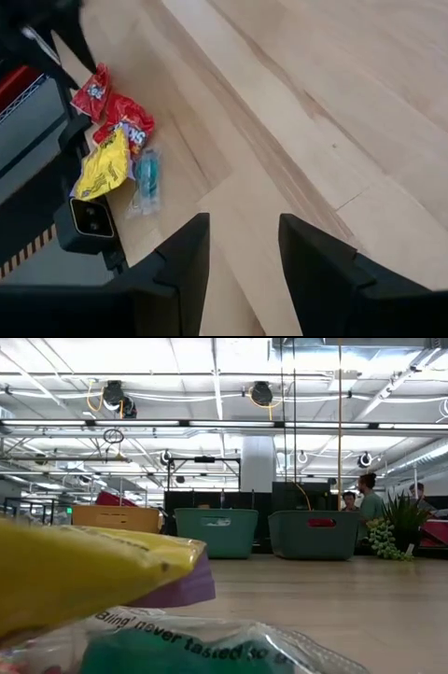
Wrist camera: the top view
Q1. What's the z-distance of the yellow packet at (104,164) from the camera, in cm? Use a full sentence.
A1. The yellow packet at (104,164) is at a depth of 31.4cm.

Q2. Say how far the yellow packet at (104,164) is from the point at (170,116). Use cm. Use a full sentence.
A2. A string stretched from the yellow packet at (104,164) to the point at (170,116) would measure 8.7cm.

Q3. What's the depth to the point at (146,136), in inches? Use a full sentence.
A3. From the lens, the point at (146,136) is about 13.0in away.

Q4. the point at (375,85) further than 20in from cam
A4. No

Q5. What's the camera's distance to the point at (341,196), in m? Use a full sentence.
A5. The estimated depth of the point at (341,196) from the camera is 0.229m.

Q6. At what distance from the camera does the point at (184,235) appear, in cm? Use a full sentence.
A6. From the lens, the point at (184,235) is about 8.3cm away.

